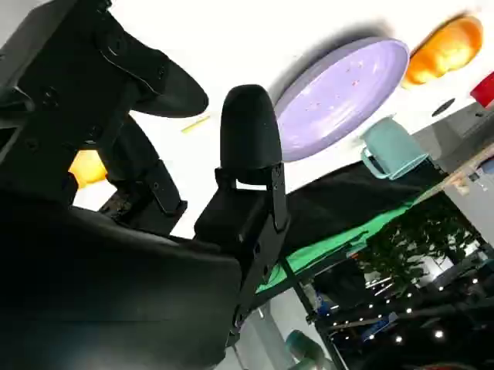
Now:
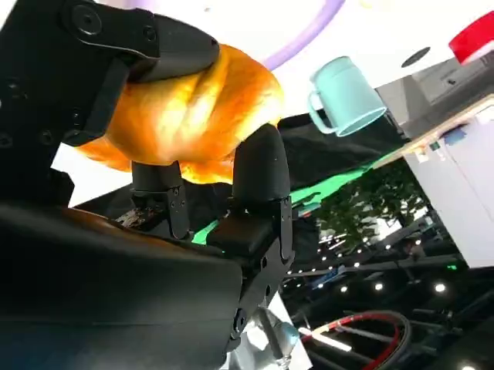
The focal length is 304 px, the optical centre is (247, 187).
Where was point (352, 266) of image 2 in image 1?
[404, 312]
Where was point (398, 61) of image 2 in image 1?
[429, 113]
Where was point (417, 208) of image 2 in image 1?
[466, 243]
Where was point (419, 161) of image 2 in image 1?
[460, 193]
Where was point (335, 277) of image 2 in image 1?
[386, 326]
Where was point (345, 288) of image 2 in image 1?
[400, 338]
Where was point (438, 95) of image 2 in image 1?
[468, 128]
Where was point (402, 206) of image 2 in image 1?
[449, 241]
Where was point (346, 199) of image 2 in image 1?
[388, 238]
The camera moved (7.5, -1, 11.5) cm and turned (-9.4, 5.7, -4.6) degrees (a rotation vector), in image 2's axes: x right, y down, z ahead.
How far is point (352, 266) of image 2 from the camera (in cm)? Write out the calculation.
Same point in image 1: (404, 312)
Lens distortion: small
Without the rotation = (404, 312) rotated by (9.4, -5.7, 4.6) degrees = (353, 263)
Disparity in y = 263 - 266 = -3 px, too small to triangulate
Depth ≈ 522.9 cm
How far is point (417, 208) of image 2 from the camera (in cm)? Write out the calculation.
Same point in image 1: (466, 243)
Lens distortion: small
Without the rotation = (466, 243) rotated by (9.4, -5.7, 4.6) degrees = (417, 205)
Disparity in y = 205 - 208 = -3 px, too small to triangulate
Depth ≈ 433.1 cm
